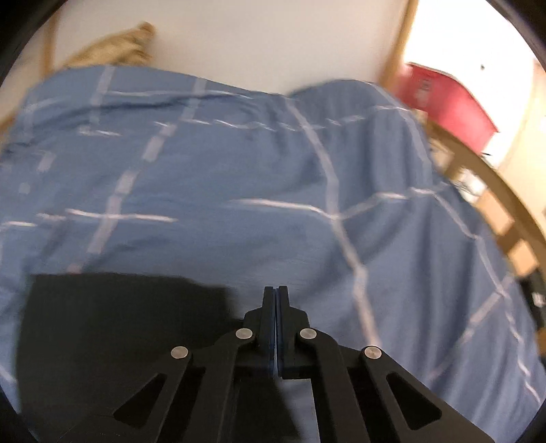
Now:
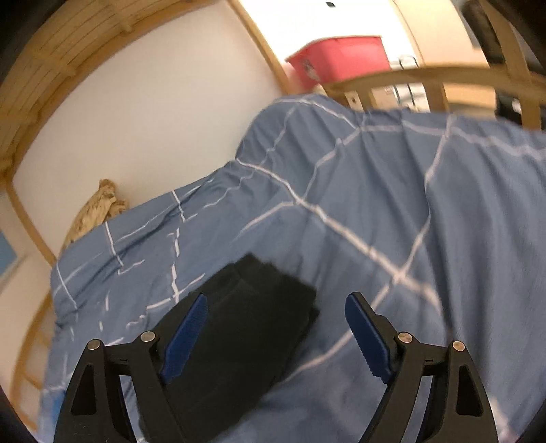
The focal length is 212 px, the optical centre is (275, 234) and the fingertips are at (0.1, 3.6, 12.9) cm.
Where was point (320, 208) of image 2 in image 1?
[364, 271]
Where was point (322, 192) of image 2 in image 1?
[376, 247]
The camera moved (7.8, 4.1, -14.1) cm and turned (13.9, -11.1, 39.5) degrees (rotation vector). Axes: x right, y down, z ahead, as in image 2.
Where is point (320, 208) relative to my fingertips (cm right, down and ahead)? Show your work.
In image 1: (364, 271)
Lens distortion: small
Without the rotation = (364, 271) rotated by (-13.9, 11.1, -39.5) degrees = (441, 238)
Parallax in x = 441 − 320 = 121 px
Pixels from centre = 441 − 275 = 166 px
Depth = (focal length × move right − pixels from centre × move ahead) / parallax = (212 × 7.8 − 166 × (-14.1)) / 121 = (1653.6 − (-2340.6)) / 121 = 3994.2 / 121 = 33.0 cm
Right of the camera ≈ 7.1 cm
Down from the camera ≈ -4.3 cm
Offset = (right, down, depth) − fingertips = (7.1, -4.3, 33.0) − (0.1, 3.6, 12.9) = (7.0, -7.9, 20.1) cm
Would closing now pinch that exact spot? no
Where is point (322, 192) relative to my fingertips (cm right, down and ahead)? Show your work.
In image 1: (376, 247)
Lens distortion: small
Without the rotation = (376, 247) rotated by (-13.9, 11.1, -39.5) degrees = (430, 209)
Parallax in x = 430 − 322 = 108 px
Pixels from centre = 430 − 275 = 155 px
Depth = (focal length × move right − pixels from centre × move ahead) / parallax = (212 × 7.8 − 155 × (-14.1)) / 108 = (1653.6 − (-2185.5)) / 108 = 3839.1 / 108 = 35.5 cm
Right of the camera ≈ 8.2 cm
Down from the camera ≈ -7.5 cm
Offset = (right, down, depth) − fingertips = (8.2, -7.5, 35.5) − (0.1, 3.6, 12.9) = (8.1, -11.1, 22.6) cm
Would closing now pinch that exact spot? no
